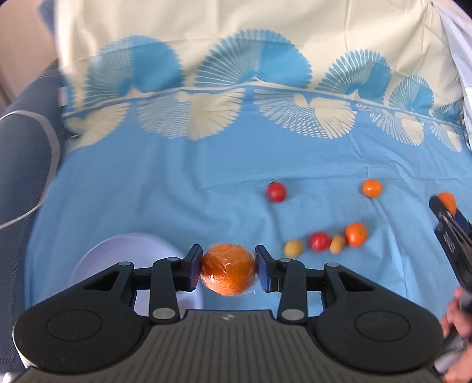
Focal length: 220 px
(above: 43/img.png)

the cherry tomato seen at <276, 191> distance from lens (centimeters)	33
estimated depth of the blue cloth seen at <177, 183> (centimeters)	36
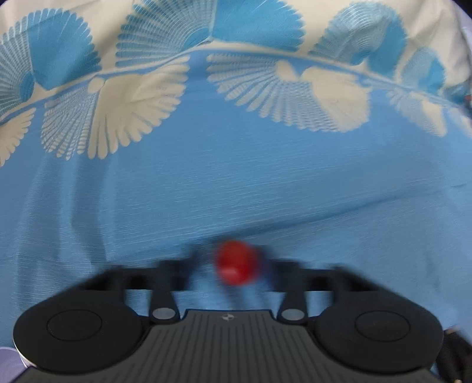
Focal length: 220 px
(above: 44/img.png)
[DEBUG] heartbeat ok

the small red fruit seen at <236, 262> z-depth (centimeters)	13
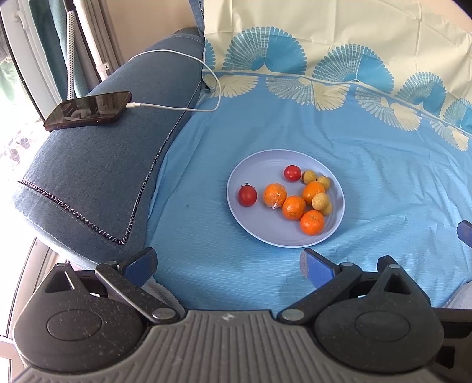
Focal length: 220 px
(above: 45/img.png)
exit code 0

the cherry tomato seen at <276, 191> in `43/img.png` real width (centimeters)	3
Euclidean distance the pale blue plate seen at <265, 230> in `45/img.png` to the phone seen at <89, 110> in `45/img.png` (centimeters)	34
